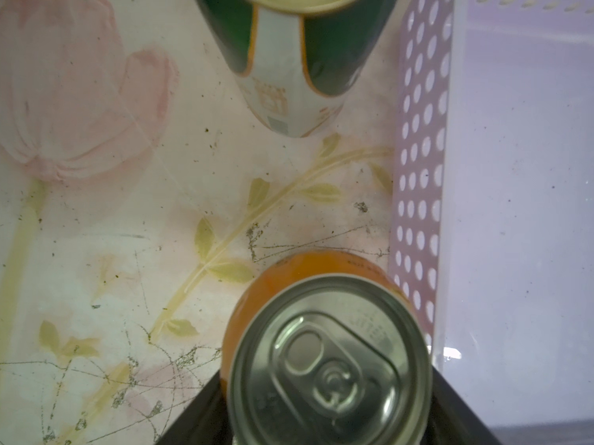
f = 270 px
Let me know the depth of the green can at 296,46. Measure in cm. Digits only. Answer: 7.2
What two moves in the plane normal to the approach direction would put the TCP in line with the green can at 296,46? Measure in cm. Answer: 0.8 to the left, 9.7 up
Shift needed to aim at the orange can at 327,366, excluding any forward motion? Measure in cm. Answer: 0.1 to the right, 2.6 up
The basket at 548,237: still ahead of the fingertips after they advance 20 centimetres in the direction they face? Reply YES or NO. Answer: NO
